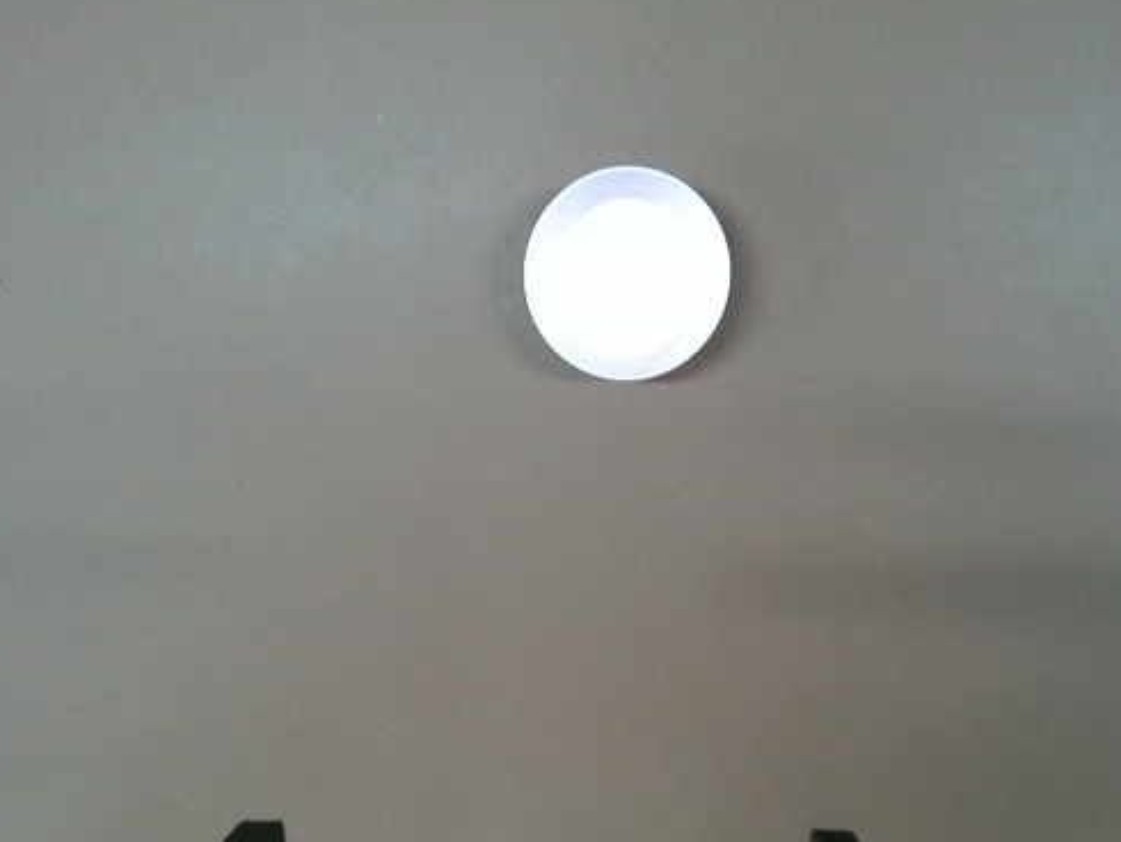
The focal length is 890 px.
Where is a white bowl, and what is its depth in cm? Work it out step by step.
Position in the image: (630, 250)
Edges: (626, 168), (626, 378)
Size in pixels = 378 − 168 = 210 px
Real size ≈ 12.4 cm
Distance from the camera = focal length × real size / size in pixels = 890 × 12.4 / 210 = 52.6 cm
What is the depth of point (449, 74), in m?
0.533
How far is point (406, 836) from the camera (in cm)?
67.8
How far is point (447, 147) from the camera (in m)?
0.544
